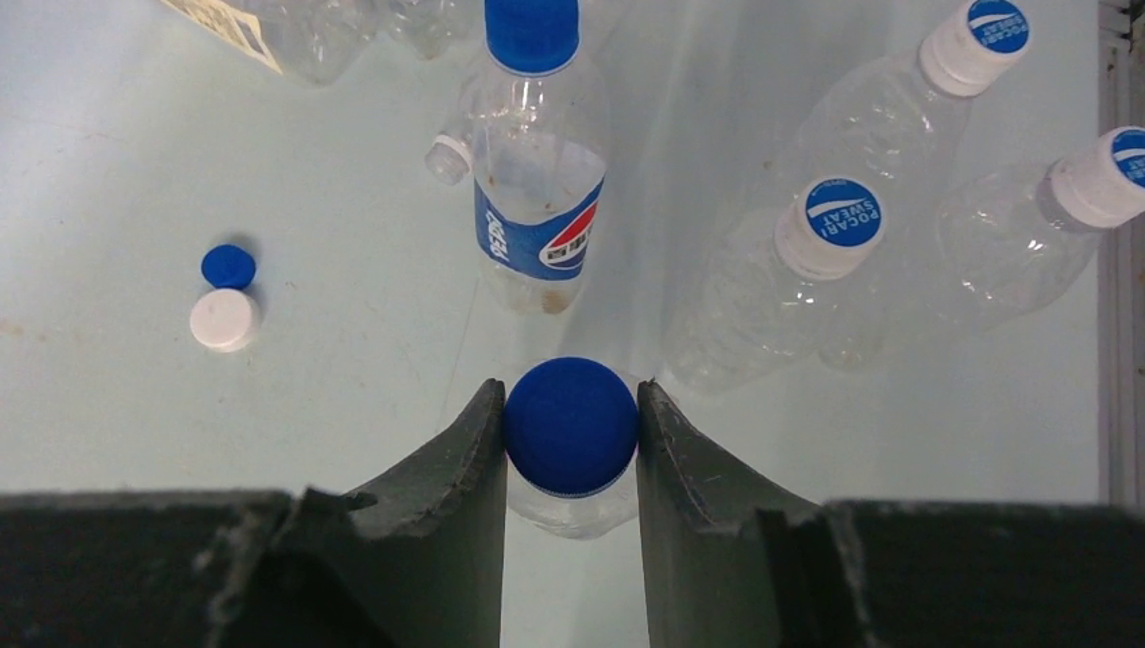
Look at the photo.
(1) Measure the width of the white cap at 224,313 from the image. [cm] Return JSON.
Solution: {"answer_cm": 4.3}
(2) open gripper how much for the blue cap at 570,424, in cm? Return JSON.
Solution: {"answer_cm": 3.0}
(3) How far off is the blue cap at 570,424 from whoever took this picture, in cm? Return JSON.
Solution: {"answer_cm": 12.4}
